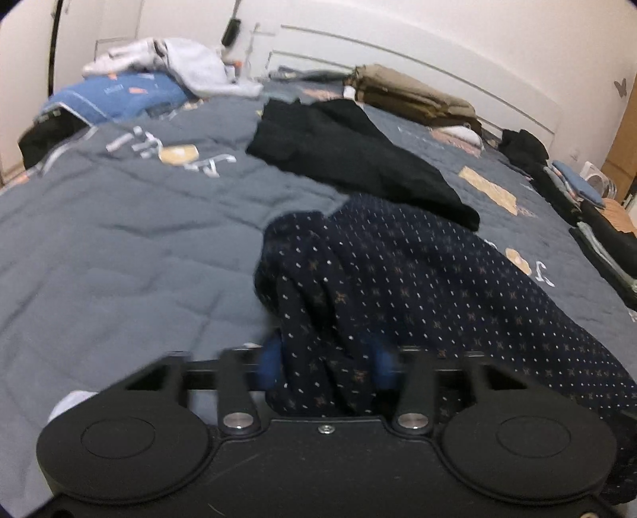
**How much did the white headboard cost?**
Can't tell its price from a photo.

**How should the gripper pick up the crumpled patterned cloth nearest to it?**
Pinch a loose fold and lift gently.

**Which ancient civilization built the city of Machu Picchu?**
Machu Picchu was built by the Inca in the 15th century.

**The black garment at pixel (346, 155) is how far from the camera?**
about 41 centimetres

**How far back from the lens is point (553, 224)?**
about 70 centimetres

**Pick the nearer of the grey quilted bed at pixel (120, 239) and point (218, 24).**
the grey quilted bed at pixel (120, 239)

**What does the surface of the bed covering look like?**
It is grey and quilted, with some pale printed lettering and shapes.

